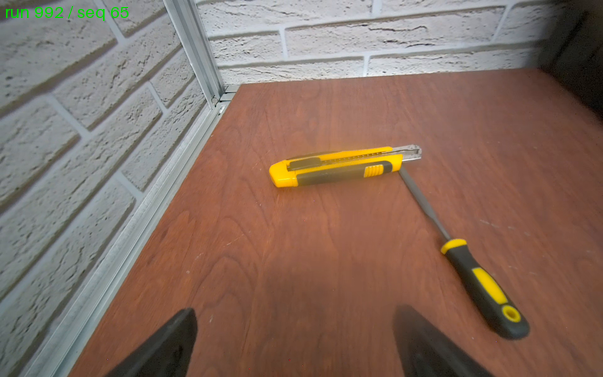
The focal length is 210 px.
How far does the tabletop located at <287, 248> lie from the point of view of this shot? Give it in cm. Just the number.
19.1
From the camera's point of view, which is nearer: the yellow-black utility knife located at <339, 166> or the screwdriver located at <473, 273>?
screwdriver
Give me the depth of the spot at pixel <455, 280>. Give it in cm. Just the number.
15.6
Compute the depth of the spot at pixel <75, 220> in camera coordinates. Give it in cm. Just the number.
21.3
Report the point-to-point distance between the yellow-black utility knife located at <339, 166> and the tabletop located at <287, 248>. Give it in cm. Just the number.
9.5
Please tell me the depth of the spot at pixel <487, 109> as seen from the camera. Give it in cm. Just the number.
26.6
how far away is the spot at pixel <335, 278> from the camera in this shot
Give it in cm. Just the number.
16.9
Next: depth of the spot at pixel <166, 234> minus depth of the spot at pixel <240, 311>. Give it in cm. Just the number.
6.3
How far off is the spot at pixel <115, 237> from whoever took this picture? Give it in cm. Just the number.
25.3
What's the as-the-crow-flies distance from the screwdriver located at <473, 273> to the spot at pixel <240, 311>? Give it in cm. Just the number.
16.9
